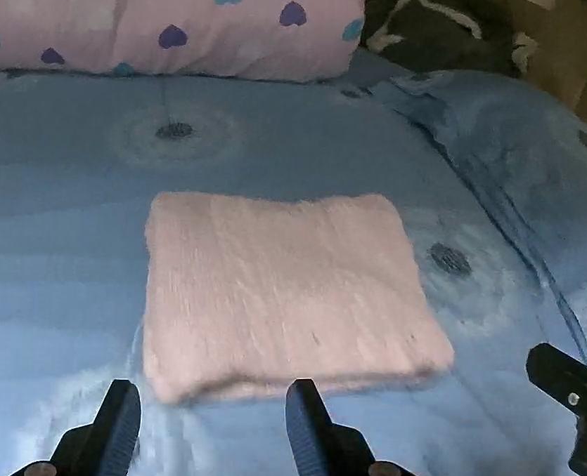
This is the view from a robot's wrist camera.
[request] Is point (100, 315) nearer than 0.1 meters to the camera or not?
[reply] Nope.
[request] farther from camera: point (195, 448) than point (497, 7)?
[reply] Nope.
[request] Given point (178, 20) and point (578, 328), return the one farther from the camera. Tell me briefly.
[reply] Checking point (178, 20) against point (578, 328), the farther from the camera turns out to be point (178, 20).
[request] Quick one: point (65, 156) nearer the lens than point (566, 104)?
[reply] Yep.
